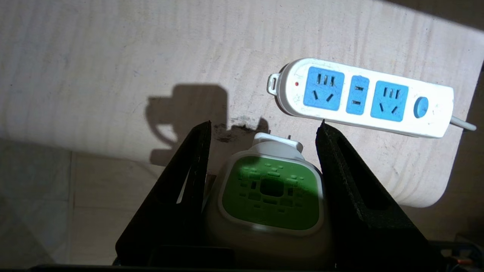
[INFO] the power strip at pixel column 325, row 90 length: 183 mm
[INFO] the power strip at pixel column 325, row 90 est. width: 52 mm
